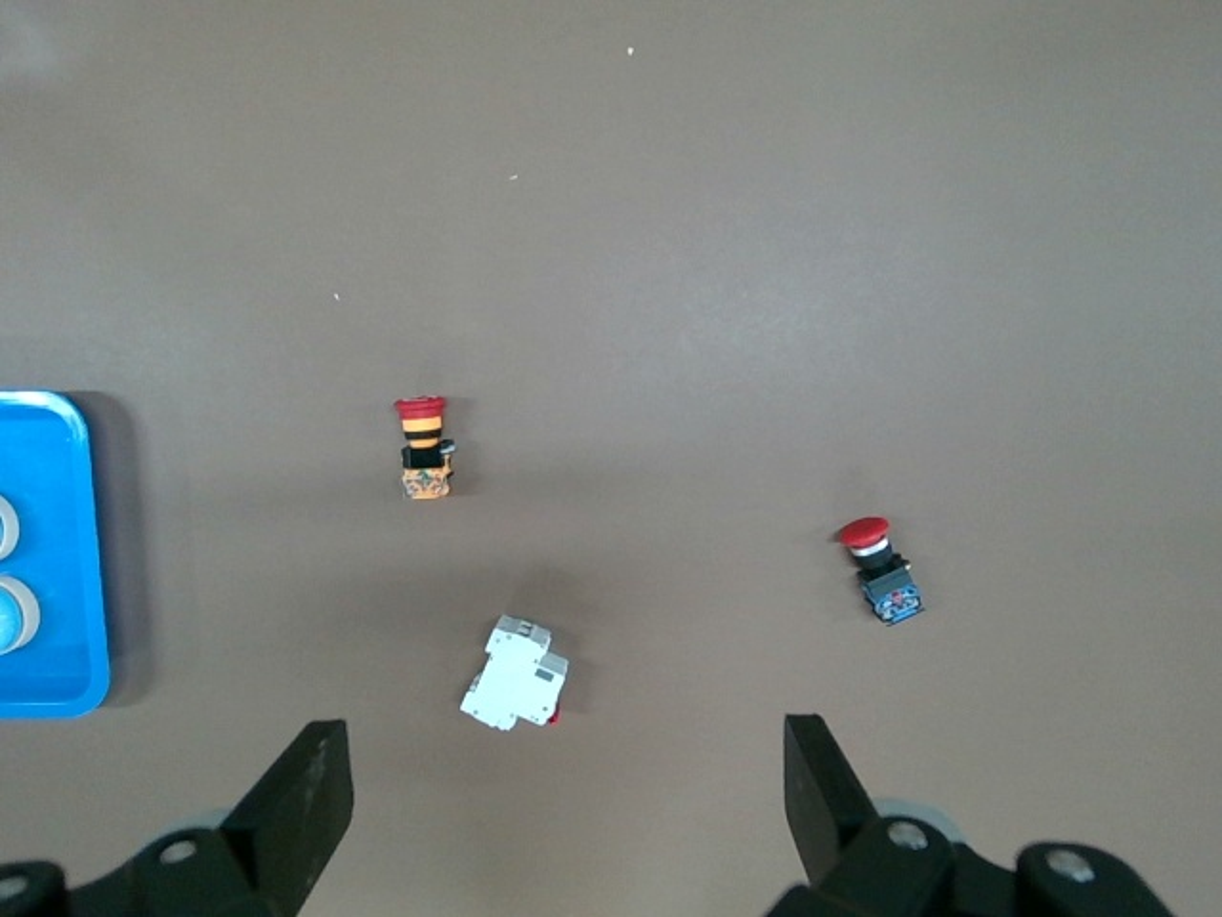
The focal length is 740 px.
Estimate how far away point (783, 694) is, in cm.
60.3
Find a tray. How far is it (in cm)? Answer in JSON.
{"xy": [56, 574], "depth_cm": 60.9}
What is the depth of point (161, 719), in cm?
62.2
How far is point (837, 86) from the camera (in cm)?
54.8
